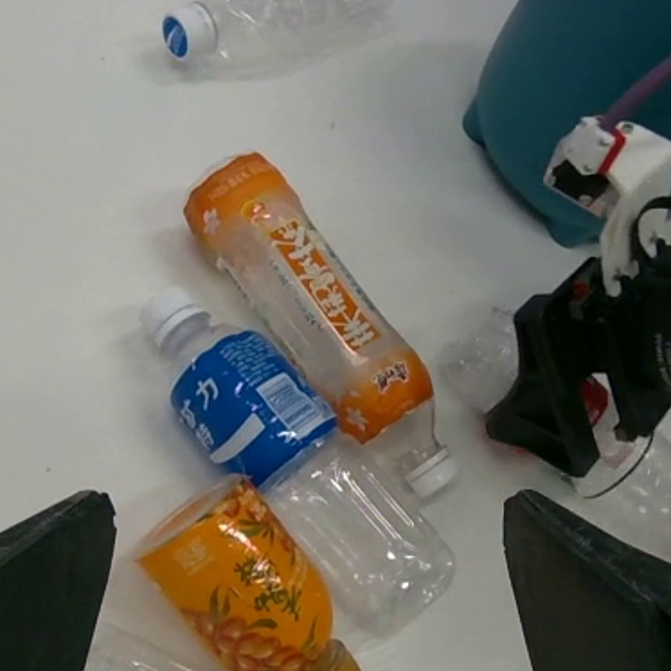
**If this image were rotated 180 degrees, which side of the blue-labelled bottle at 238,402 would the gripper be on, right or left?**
Left

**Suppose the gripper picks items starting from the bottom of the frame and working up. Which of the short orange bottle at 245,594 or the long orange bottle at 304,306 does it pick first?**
The short orange bottle

